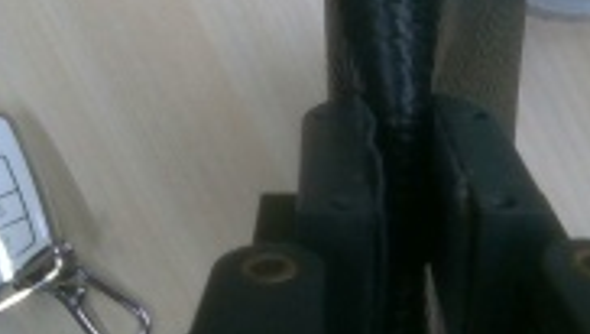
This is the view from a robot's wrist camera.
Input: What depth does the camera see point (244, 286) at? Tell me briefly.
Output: The camera is 6.8 cm from point (244, 286).
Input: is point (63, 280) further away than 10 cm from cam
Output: Yes.
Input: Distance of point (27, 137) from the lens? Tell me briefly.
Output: 27.7 cm or so.
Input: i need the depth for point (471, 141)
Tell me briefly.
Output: Roughly 9.0 cm.
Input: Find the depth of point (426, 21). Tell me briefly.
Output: It's about 10.0 cm away.
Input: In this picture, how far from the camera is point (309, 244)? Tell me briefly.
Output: About 7.7 cm from the camera.
